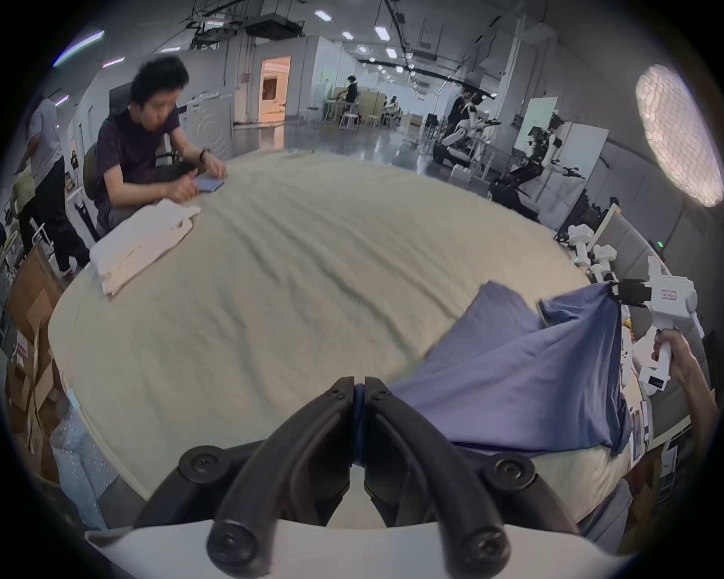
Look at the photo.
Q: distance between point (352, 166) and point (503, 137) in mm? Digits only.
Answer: 5203
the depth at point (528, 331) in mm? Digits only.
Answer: 324
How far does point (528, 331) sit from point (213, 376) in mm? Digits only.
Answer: 509
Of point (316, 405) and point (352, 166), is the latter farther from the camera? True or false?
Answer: true
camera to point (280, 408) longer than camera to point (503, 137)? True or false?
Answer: false
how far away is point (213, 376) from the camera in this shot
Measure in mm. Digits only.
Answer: 198
